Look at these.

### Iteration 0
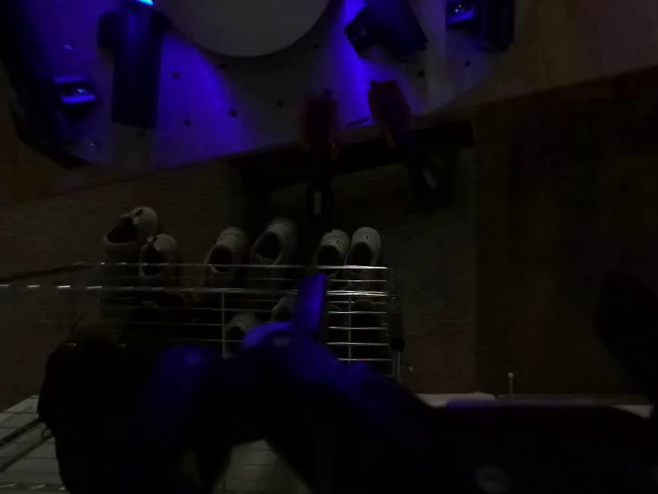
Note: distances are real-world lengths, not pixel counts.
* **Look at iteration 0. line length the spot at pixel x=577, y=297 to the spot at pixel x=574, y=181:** 0.4 m

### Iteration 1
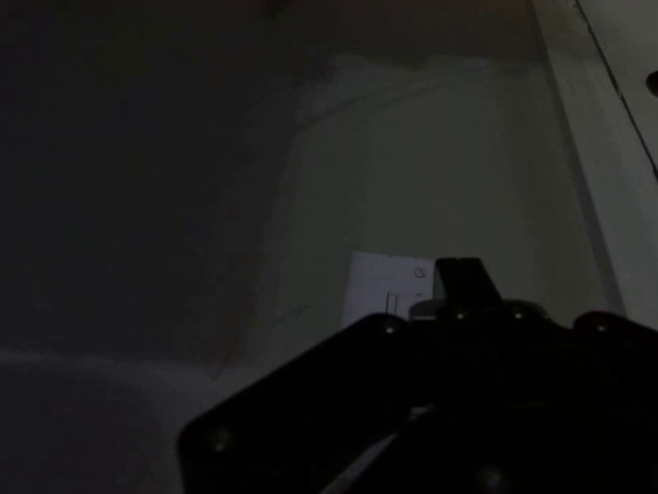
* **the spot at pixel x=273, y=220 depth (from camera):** 0.3 m
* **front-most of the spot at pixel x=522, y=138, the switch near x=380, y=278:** The switch near x=380, y=278
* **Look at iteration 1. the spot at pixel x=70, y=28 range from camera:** 0.5 m
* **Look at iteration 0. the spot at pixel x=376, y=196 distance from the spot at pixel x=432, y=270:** 0.3 m

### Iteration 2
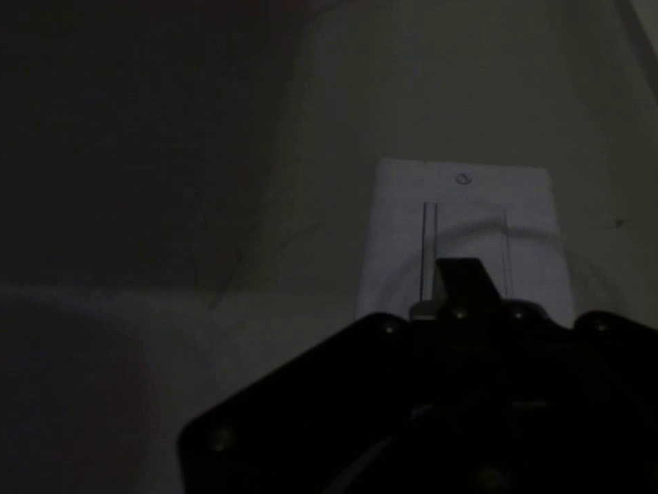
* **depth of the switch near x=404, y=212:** 0.2 m
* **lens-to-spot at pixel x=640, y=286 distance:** 0.2 m
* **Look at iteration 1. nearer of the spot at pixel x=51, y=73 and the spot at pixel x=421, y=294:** The spot at pixel x=421, y=294
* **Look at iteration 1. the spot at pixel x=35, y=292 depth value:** 0.3 m
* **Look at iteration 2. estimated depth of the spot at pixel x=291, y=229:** 0.2 m
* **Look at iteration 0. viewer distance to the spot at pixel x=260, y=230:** 1.6 m
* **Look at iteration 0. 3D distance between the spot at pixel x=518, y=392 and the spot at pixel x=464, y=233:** 0.5 m
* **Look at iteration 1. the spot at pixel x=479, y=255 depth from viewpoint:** 0.3 m
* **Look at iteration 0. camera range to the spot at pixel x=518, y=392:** 1.6 m
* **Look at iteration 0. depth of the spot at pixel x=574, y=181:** 1.5 m
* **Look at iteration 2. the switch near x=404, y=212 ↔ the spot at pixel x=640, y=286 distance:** 0.1 m
